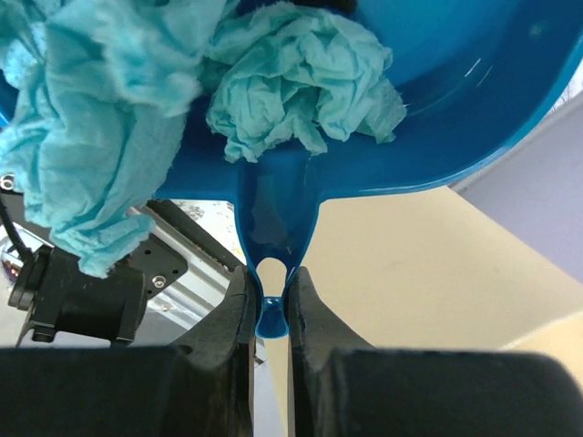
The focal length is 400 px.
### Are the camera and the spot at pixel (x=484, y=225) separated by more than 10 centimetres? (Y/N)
Y

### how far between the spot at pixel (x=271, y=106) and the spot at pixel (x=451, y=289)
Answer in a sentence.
I'd say 17.6 centimetres.

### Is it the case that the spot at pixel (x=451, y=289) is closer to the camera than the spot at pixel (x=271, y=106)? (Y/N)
N

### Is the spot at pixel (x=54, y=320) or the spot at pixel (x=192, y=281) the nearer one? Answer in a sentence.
The spot at pixel (x=54, y=320) is nearer.

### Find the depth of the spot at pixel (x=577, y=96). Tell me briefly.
Depth: 46.3 centimetres.

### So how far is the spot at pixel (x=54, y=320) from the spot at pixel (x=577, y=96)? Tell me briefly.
roughly 56.5 centimetres

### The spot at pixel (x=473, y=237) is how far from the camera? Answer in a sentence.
The camera is 24.2 centimetres from the spot at pixel (x=473, y=237).

